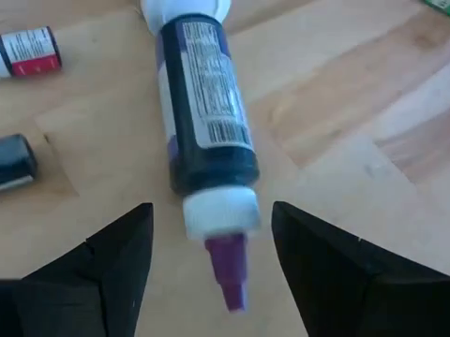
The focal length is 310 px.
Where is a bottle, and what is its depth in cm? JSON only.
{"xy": [214, 167], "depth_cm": 10.6}
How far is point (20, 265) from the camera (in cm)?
11.1
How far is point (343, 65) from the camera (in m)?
0.187
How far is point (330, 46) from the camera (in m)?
0.193
